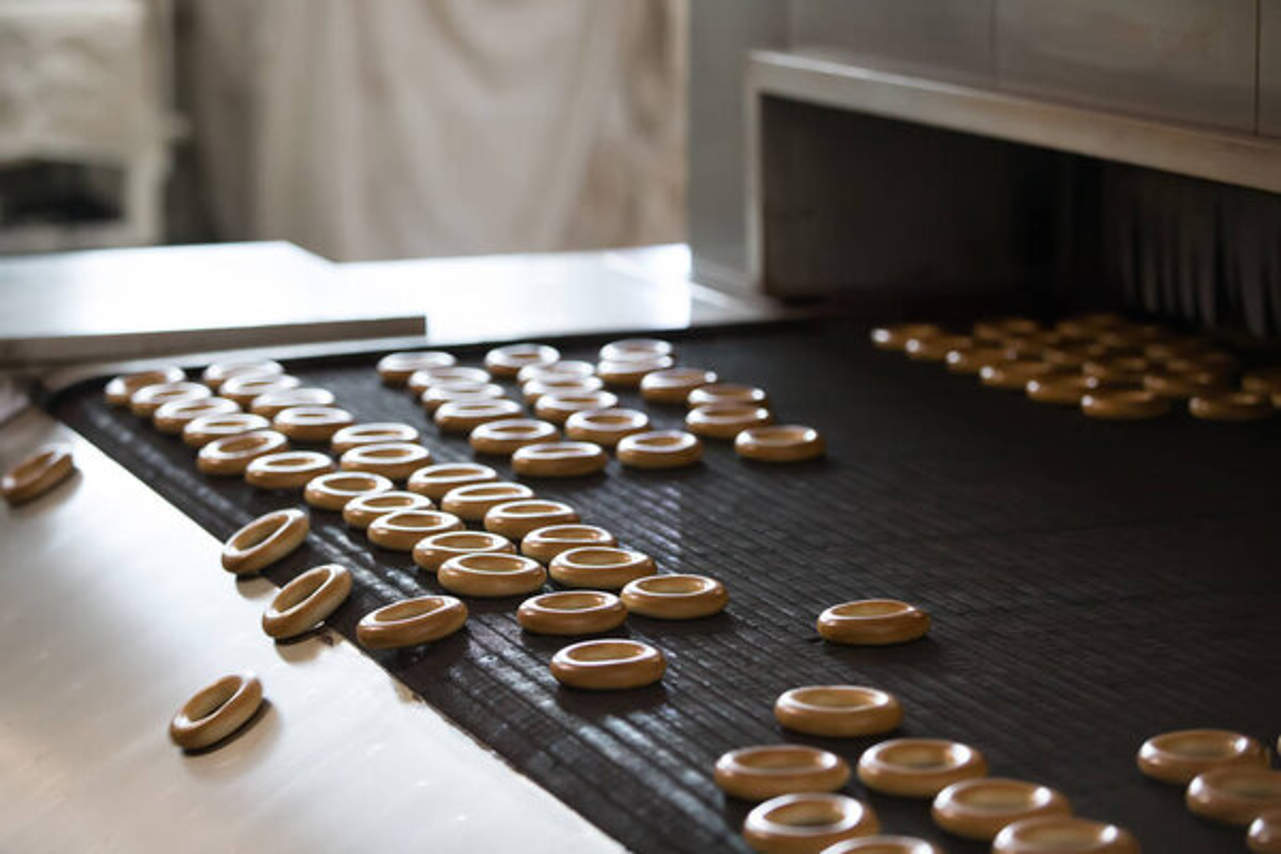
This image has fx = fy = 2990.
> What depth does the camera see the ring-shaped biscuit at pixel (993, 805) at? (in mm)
1419
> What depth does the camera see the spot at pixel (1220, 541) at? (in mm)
1830
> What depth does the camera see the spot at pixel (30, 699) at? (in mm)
1714
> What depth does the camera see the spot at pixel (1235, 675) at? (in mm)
1599
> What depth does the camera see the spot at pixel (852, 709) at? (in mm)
1522
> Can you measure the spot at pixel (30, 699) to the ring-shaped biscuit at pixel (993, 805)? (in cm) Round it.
60
